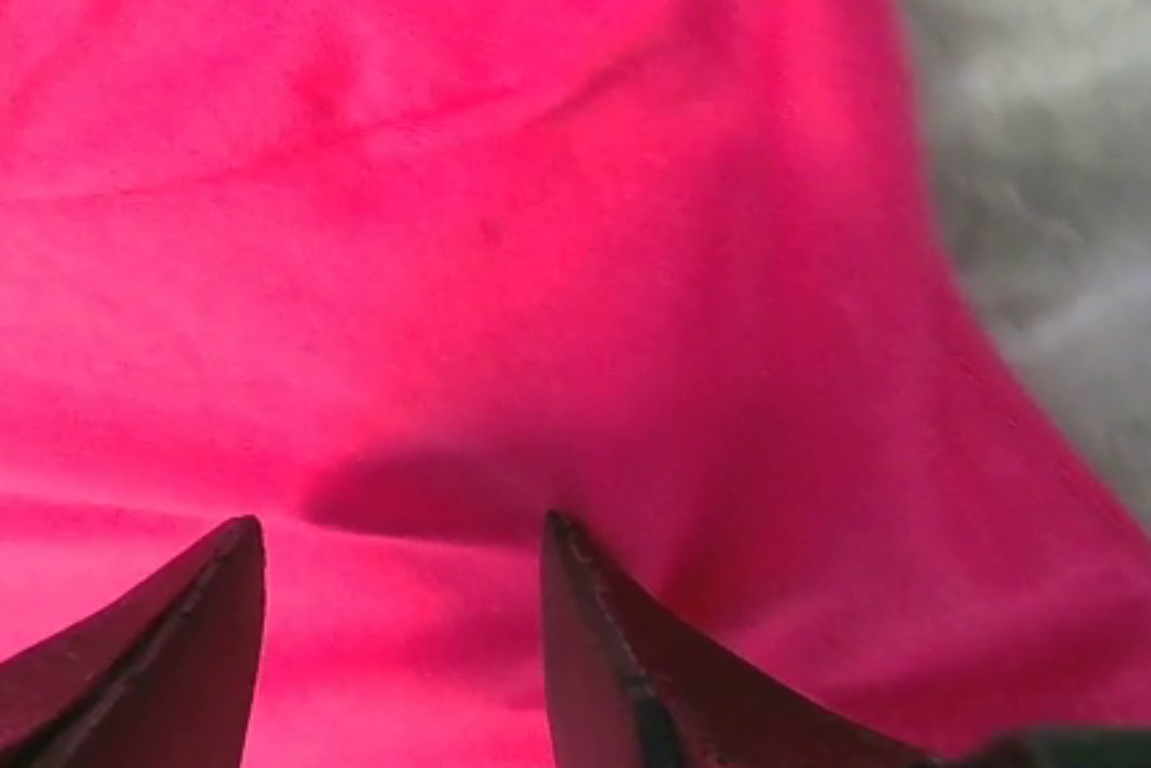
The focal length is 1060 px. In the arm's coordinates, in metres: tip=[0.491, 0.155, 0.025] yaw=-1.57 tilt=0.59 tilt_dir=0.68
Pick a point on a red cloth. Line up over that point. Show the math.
Red cloth: at (82, 168)
Spot straight below the gripper: (414, 526)
Offset right in the image ≈ -0.049 m
Offset up in the image ≈ 0.048 m
Image right, in the arm's axes = (cos(yaw), sin(yaw)) = (cos(-1.57), sin(-1.57)) = (0.001, -1.000)
Image up, in the arm's axes = (-sin(yaw), cos(yaw)) = (1.000, 0.001)
Move = offset right · image right + offset up · image up = -0.049 · (0.001, -1.000) + 0.048 · (1.000, 0.001) = (0.048, 0.049) m
Goal = tip + move = (0.491, 0.155) + (0.048, 0.049) = (0.539, 0.204) m
Distance to move = √(0.048² + 0.049²) = 0.069 m
Lined up before the move (within 0.02 m)? 0.069 ≥ 0.02, so no
